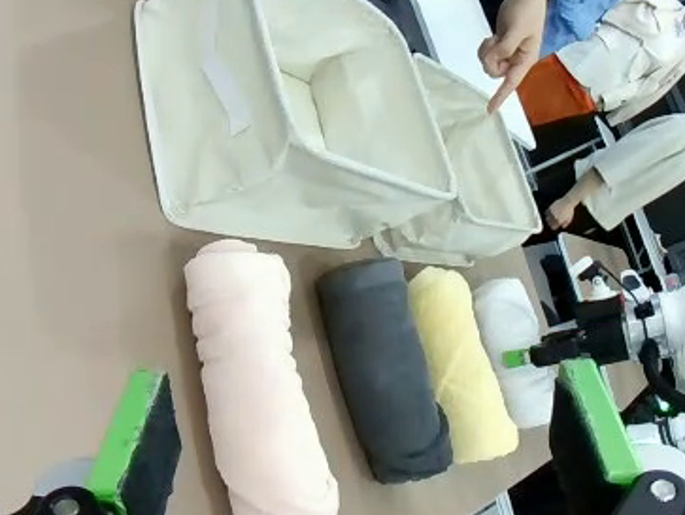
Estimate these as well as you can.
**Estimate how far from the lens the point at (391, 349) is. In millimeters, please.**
It's roughly 600 mm from the lens.

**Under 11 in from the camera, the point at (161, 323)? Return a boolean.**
false

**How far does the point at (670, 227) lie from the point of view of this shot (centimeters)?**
Its depth is about 404.5 cm.

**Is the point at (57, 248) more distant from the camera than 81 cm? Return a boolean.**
false

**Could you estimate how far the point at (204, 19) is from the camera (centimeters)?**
The camera is 52.4 cm from the point at (204, 19).

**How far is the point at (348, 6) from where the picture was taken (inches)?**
Around 26.0 in.

